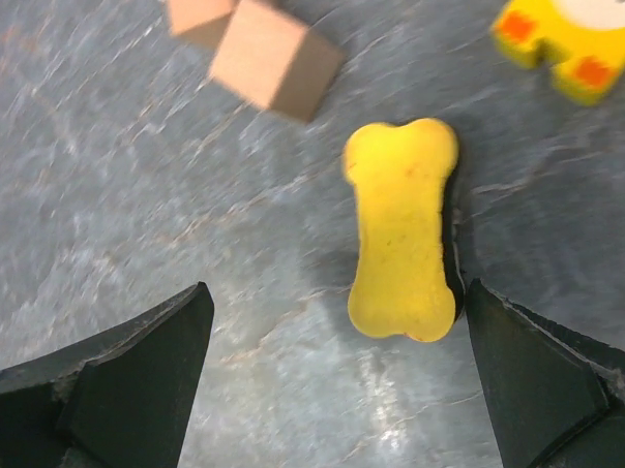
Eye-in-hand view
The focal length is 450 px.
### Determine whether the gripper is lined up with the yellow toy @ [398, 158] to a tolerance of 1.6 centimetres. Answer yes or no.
no

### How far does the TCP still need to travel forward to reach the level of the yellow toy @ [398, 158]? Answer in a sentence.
The forward offset of the yellow toy @ [398, 158] from the gripper's fingertips along the gripper's pointing direction is 2.9 centimetres.

